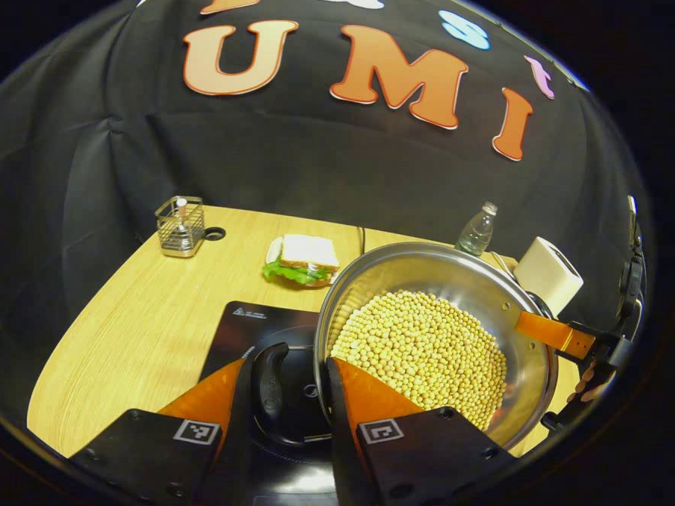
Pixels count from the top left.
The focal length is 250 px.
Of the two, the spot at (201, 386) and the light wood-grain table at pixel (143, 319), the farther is the light wood-grain table at pixel (143, 319).
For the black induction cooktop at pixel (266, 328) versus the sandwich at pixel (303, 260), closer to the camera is the black induction cooktop.
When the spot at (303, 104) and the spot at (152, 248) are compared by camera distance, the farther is the spot at (303, 104).
